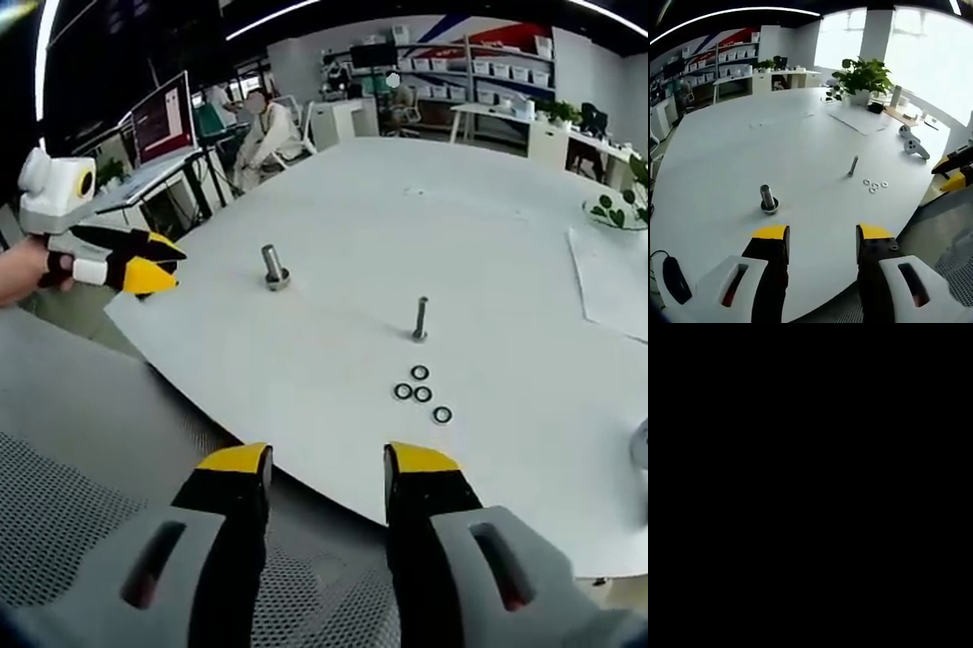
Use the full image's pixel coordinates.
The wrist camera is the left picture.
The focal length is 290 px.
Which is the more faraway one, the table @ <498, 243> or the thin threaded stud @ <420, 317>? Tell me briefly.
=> My answer is the table.
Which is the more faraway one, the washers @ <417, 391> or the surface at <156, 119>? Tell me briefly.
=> My answer is the surface at <156, 119>.
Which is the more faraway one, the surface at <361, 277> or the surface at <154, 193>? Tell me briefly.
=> My answer is the surface at <154, 193>.
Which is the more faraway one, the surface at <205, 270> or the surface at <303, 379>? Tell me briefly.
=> My answer is the surface at <205, 270>.
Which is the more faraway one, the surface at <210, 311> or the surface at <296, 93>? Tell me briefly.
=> My answer is the surface at <296, 93>.
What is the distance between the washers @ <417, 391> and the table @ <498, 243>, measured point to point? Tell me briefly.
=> Close to 31.7 cm.
